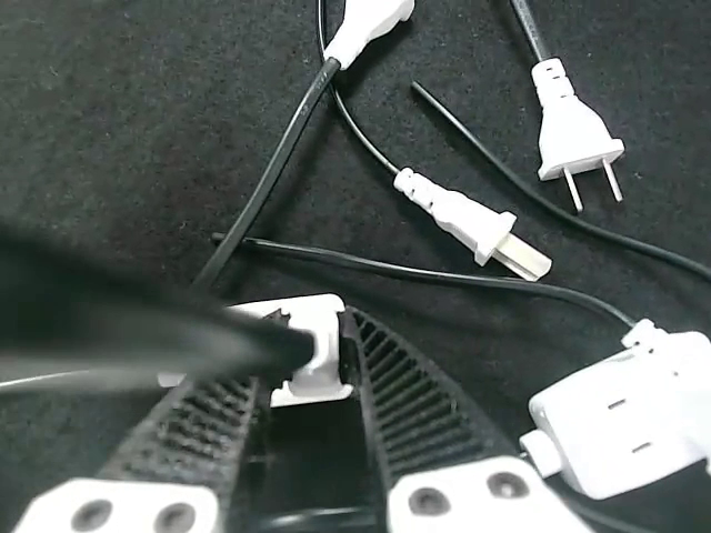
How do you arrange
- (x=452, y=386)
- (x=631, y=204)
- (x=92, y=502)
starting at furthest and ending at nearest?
(x=631, y=204), (x=452, y=386), (x=92, y=502)

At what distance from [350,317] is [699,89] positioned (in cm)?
14.9

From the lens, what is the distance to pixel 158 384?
159 mm

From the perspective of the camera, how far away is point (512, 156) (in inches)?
6.79

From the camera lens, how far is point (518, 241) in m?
0.14

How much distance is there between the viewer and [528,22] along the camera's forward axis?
174 millimetres

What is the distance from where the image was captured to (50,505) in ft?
0.24

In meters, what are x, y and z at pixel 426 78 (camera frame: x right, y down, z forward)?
(0.028, -0.065, 0.181)

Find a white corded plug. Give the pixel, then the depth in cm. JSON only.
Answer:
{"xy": [316, 374], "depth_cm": 12.2}

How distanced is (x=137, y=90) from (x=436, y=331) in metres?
0.14

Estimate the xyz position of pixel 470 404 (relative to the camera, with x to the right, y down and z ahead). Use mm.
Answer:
(23, 28, 96)

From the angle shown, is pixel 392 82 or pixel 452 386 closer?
pixel 452 386

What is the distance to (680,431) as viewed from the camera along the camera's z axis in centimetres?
12.8

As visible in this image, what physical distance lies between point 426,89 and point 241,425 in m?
0.14

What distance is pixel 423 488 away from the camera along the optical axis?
77 millimetres

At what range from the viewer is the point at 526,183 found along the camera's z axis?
16.6 cm

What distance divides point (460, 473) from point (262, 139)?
0.438 feet

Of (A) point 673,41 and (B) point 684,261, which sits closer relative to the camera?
(B) point 684,261
